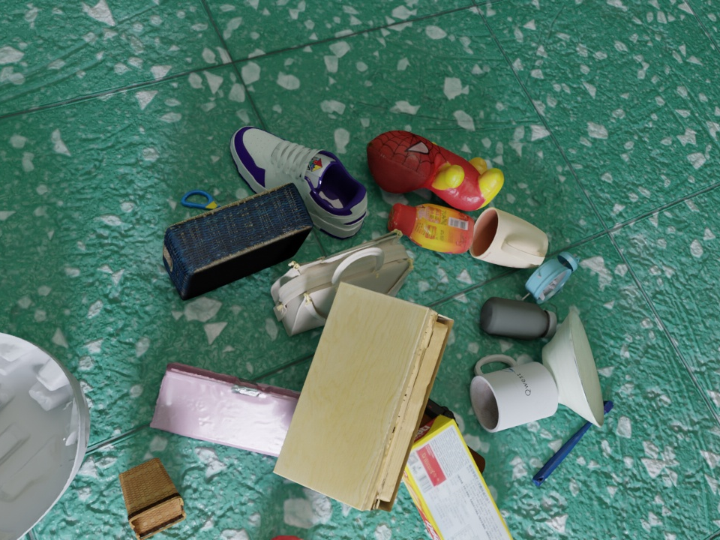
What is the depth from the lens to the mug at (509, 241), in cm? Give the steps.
Edge pixels: (473, 228), (546, 255)
True span parallel to the image plane ≈ 12.3 cm
Span in the image = √((546 − 473)² + (255 − 228)²) = 78 px
Focal length ≈ 690 px
Distance from the camera = focal length × true span ÷ span in the image = 690 × 12.3 ÷ 78 = 108.8 cm
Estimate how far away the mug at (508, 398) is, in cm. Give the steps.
Edge pixels: (469, 393), (558, 393)
True span parallel to the image plane ≈ 13.2 cm
Span in the image = 558 − 469 = 89 px
Distance from the camera = focal length × true span ÷ span in the image = 690 × 13.2 ÷ 89 = 102.3 cm
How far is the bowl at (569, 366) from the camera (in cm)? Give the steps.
Edge pixels: (565, 317), (601, 425)
True span parallel to the image plane ≈ 17.2 cm
Span in the image = √((601 − 565)² + (425 − 317)²) = 114 px
Distance from the camera = focal length × true span ÷ span in the image = 690 × 17.2 ÷ 114 = 104.1 cm
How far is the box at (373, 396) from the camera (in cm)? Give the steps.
Edge pixels: (397, 297), (330, 498)
True span parallel to the image plane ≈ 26.5 cm
Span in the image = √((397 − 330)² + (498 − 297)²) = 212 px
Distance from the camera = focal length × true span ÷ span in the image = 690 × 26.5 ÷ 212 = 86.2 cm
